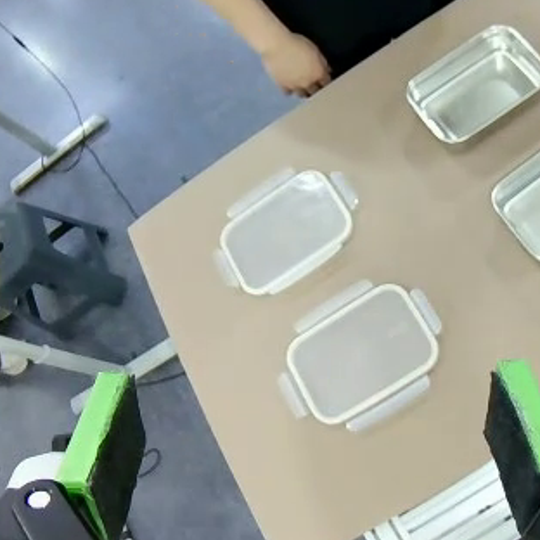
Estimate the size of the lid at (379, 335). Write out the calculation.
True span ≈ 20.6 cm
Edge pixels: (298, 386), (429, 305)
Apparent span = √((429 − 298)² + (386 − 305)²) = 154 px
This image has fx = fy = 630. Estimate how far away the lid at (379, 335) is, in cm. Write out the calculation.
Distance from the camera = focal length × true span / apparent span = 630 × 20.6 / 154 = 84.3 cm
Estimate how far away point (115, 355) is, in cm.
196.9
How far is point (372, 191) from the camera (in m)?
0.889
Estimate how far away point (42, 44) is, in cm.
272.7
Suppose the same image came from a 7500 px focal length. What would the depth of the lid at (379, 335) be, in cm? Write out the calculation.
Distance from the camera = focal length × true span / apparent span = 7500 × 20.6 / 154 = 1003.2 cm
